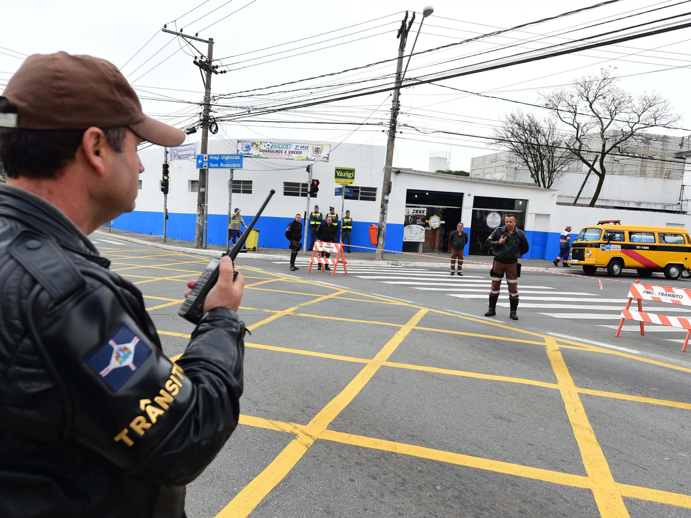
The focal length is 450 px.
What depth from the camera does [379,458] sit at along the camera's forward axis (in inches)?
130

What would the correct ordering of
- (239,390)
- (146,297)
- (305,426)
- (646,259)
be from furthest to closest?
(646,259) → (146,297) → (305,426) → (239,390)

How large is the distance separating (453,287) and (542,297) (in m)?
2.35

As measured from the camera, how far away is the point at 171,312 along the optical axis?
763 cm

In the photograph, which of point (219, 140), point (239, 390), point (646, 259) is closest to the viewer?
point (239, 390)

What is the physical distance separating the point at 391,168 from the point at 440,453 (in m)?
16.8

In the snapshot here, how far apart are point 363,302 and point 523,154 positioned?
107 ft

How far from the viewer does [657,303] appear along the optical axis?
40.1 ft

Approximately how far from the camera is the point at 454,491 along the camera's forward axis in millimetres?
2924

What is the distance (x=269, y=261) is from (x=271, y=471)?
15.5 meters

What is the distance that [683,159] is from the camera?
3763 centimetres

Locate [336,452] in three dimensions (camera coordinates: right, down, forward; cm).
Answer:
(-7, 143, 335)

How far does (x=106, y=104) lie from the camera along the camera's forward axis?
1.08 m

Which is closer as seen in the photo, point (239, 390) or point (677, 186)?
point (239, 390)

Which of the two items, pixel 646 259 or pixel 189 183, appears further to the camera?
pixel 189 183

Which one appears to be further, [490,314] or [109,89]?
[490,314]

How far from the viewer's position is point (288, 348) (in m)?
5.91

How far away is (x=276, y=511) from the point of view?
267cm

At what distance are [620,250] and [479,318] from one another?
44.5 feet

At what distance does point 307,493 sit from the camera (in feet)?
9.39

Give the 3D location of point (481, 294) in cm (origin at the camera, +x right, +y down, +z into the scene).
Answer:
(354, 93, 1173)

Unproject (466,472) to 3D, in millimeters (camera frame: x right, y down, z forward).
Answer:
(852, 1494, 3157)

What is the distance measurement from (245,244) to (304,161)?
5.00 metres
